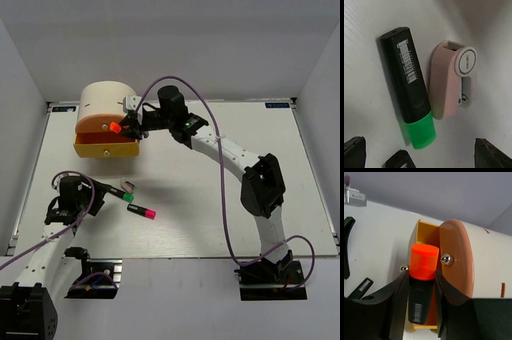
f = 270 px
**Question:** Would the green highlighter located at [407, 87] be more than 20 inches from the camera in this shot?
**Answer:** no

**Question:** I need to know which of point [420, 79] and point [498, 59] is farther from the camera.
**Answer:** point [498, 59]

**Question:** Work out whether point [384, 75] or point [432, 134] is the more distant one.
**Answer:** point [432, 134]

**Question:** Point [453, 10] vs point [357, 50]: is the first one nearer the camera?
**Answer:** no

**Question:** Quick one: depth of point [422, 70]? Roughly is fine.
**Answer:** ~9 inches

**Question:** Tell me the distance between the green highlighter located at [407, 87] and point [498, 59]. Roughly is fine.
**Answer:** ~6 inches

